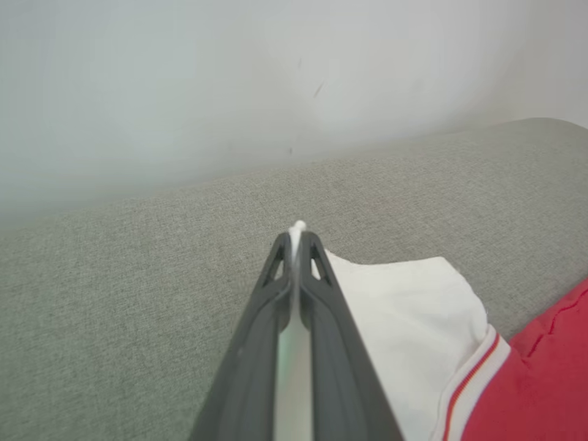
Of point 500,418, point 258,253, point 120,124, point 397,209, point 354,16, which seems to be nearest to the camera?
point 500,418

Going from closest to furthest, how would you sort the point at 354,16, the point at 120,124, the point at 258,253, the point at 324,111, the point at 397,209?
1. the point at 258,253
2. the point at 397,209
3. the point at 120,124
4. the point at 354,16
5. the point at 324,111

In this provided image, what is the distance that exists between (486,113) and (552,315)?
511 millimetres

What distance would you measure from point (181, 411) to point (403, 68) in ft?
1.464

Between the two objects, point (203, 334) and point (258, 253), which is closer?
point (203, 334)

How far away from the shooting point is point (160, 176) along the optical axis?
34.6 centimetres

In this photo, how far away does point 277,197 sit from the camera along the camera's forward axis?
0.790ft

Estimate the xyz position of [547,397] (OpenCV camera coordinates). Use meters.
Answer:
(0.128, 0.090, 0.149)

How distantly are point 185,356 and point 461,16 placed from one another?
1.628 ft

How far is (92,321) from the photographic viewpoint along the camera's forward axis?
0.146 m

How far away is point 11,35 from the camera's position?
0.668 feet

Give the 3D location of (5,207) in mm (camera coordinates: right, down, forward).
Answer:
(-292, -13, 287)

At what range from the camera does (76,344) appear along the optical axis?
137mm

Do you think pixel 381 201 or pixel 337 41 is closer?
pixel 381 201

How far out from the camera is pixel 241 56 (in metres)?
0.295

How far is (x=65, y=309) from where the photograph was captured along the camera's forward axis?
0.149 meters

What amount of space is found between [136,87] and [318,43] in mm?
194

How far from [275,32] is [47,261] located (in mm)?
277

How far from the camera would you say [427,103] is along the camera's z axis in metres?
0.479

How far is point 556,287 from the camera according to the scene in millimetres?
212

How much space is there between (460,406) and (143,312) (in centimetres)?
16.0

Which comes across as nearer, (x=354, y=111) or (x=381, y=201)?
(x=381, y=201)

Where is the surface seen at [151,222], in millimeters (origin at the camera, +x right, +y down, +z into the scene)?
(-98, 1, 203)
